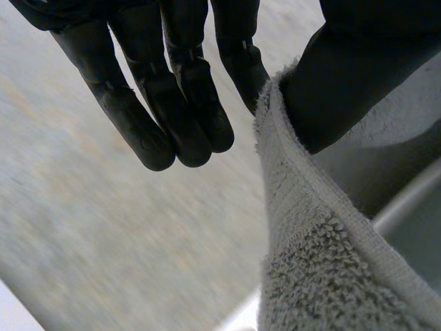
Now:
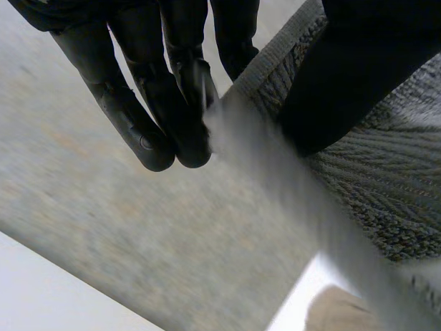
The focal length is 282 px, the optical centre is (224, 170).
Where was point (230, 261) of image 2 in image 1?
[156, 277]
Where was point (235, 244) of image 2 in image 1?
[167, 259]
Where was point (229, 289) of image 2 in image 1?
[145, 309]
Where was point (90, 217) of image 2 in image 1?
[15, 184]
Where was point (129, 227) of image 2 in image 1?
[53, 207]
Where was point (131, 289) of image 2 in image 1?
[32, 279]
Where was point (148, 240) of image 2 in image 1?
[70, 227]
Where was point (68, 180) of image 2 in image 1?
[5, 139]
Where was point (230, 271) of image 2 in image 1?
[152, 288]
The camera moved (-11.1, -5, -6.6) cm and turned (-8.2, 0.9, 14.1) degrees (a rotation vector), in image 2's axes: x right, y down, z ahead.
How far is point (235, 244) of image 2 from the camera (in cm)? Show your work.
In image 1: (167, 259)
Lens distortion: small
Corrected for the turn = (167, 259) rotated by (8.2, -0.9, -14.1) degrees = (182, 228)
Shift in x = 182 - 235 = -53 px
Pixels from centre = 182 - 224 = -42 px
Depth = (focal length * move right - pixels from centre * move ahead) / shift = (282 * (-11.1) - (-42) * (-6.6)) / (-53) = (-3130.2 - 277.2) / (-53) = -3407.4 / (-53) = 64.3 cm
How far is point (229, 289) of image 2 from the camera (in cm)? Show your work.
In image 1: (145, 309)
Lens distortion: small
Corrected for the turn = (145, 309) rotated by (8.2, -0.9, -14.1) degrees = (175, 277)
Shift in x = 175 - 229 = -54 px
Pixels from centre = 175 - 224 = -49 px
Depth = (focal length * move right - pixels from centre * move ahead) / shift = (282 * (-11.1) - (-49) * (-6.6)) / (-54) = (-3130.2 - 323.4) / (-54) = -3453.6 / (-54) = 64.0 cm
